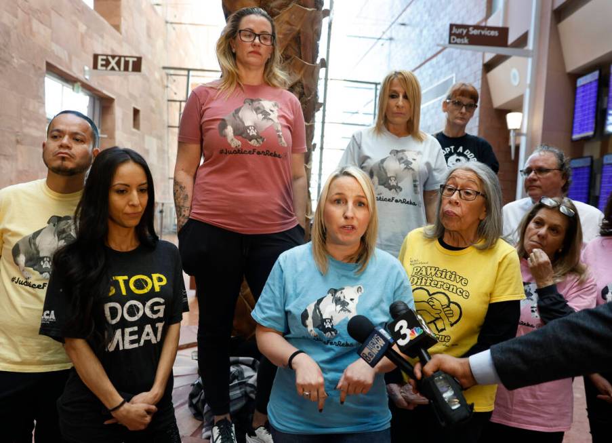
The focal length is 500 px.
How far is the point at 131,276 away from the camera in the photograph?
1813 millimetres

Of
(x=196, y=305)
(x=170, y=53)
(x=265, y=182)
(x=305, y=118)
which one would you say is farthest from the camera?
(x=170, y=53)

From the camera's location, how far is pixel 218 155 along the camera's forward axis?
2.22m

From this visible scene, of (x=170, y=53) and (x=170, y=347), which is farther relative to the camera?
(x=170, y=53)

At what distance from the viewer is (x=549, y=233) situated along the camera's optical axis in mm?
2334

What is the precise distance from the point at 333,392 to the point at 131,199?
1.01 m

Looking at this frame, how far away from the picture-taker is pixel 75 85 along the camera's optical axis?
33.4 ft

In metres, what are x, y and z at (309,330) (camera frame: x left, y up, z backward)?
(-0.01, -0.37, -1.70)

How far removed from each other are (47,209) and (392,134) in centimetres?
172

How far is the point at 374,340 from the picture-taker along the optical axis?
1.38m

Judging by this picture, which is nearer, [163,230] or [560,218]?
[560,218]

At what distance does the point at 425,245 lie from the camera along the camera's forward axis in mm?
2098

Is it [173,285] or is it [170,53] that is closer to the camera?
[173,285]

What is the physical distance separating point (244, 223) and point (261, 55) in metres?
0.80

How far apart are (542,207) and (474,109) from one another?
3.51 ft

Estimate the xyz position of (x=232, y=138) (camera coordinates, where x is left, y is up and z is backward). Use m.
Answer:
(0.33, 0.37, -2.21)

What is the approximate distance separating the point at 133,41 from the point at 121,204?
1293 centimetres

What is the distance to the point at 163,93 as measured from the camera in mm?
16000

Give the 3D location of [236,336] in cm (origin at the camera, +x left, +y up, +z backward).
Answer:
(48, -80, -346)

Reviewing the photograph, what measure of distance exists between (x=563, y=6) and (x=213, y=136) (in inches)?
331

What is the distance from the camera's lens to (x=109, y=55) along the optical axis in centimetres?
962

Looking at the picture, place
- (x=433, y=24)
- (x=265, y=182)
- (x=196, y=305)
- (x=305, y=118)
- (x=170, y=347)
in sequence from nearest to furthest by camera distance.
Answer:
(x=170, y=347), (x=265, y=182), (x=305, y=118), (x=196, y=305), (x=433, y=24)

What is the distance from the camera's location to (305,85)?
321cm
